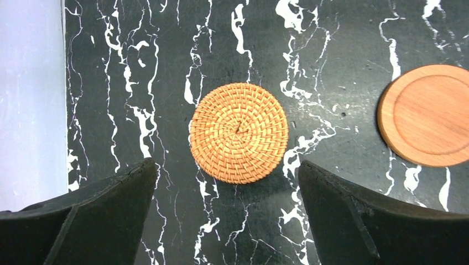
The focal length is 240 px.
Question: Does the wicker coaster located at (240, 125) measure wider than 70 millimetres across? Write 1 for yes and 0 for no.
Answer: 1

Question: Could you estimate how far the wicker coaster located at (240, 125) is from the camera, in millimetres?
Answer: It's roughly 233 millimetres from the lens.

